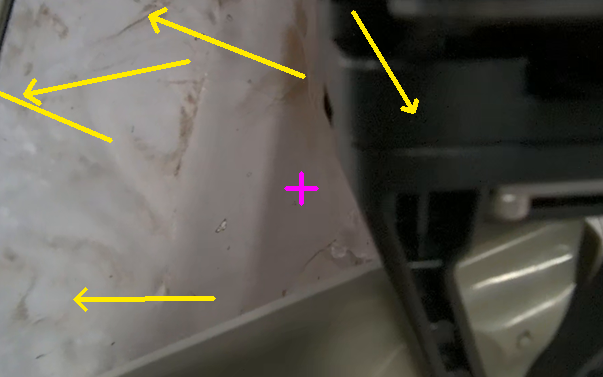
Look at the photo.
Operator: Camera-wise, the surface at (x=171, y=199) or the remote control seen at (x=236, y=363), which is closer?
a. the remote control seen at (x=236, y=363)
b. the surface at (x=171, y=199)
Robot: a.
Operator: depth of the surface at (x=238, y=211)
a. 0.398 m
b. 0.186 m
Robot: b.
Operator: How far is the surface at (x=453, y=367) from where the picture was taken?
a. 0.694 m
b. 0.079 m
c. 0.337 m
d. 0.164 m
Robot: b.
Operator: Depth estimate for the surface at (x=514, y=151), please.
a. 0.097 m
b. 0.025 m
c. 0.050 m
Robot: c.
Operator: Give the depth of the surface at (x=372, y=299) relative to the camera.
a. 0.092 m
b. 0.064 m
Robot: a.
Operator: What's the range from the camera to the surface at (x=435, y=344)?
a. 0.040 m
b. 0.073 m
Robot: b.
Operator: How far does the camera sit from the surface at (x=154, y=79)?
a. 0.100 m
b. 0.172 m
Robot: b.
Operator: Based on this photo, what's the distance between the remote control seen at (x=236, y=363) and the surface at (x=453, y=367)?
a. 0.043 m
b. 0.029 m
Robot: a.
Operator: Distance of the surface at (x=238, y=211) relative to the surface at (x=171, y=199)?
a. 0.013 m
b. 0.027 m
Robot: b.
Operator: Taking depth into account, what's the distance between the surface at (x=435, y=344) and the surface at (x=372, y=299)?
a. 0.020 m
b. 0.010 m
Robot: a.
